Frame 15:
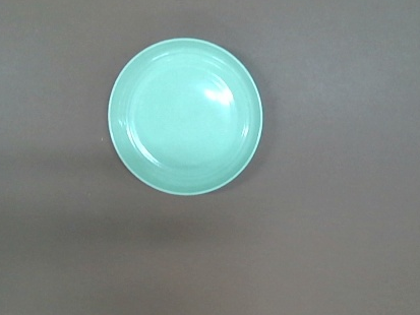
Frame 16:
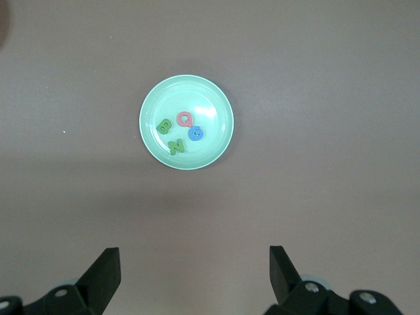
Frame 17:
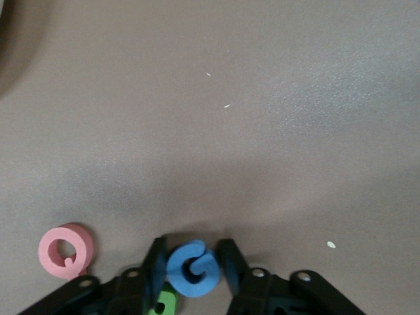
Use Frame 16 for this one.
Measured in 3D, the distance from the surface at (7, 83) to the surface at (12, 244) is 37.6 centimeters.
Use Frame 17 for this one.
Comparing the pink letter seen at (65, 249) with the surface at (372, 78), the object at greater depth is the pink letter seen at (65, 249).
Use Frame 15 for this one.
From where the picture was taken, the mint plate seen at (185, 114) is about 52.9 centimeters away.
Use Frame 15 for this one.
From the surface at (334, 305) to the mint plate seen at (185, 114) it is 34.3 centimeters.
